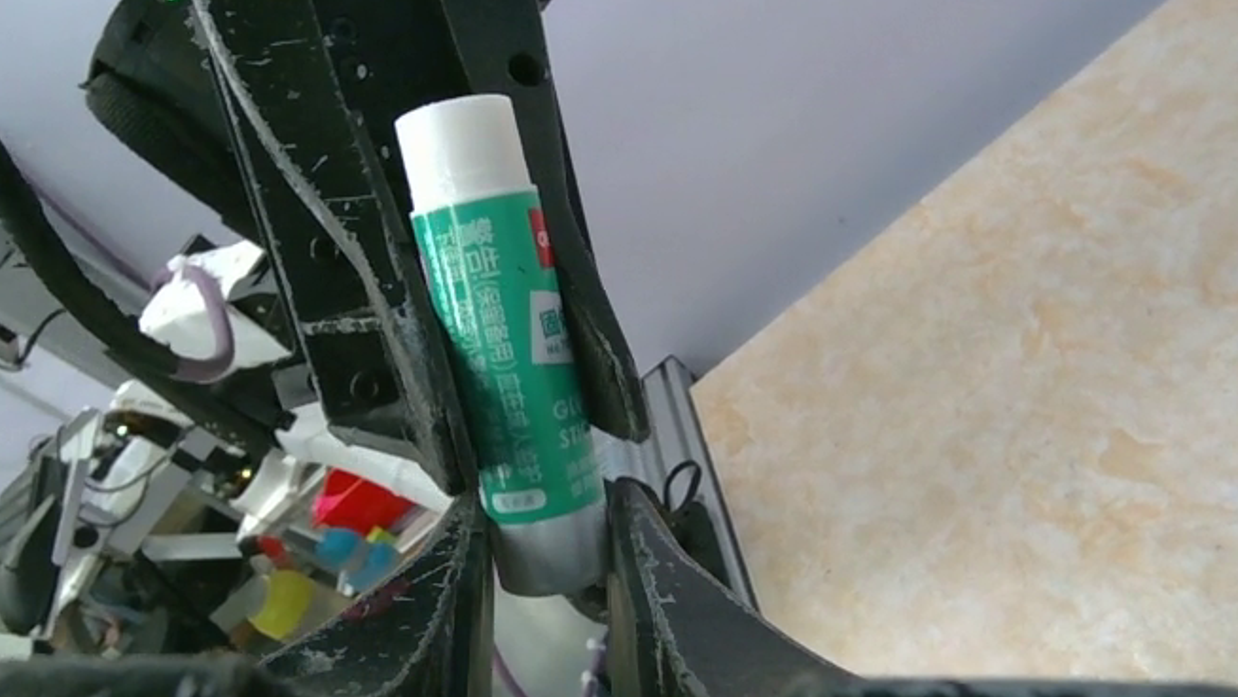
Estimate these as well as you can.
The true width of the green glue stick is 0.6 inches.
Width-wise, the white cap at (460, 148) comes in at 0.6 inches.
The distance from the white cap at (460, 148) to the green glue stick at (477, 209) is 0.3 inches.
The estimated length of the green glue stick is 2.8 inches.
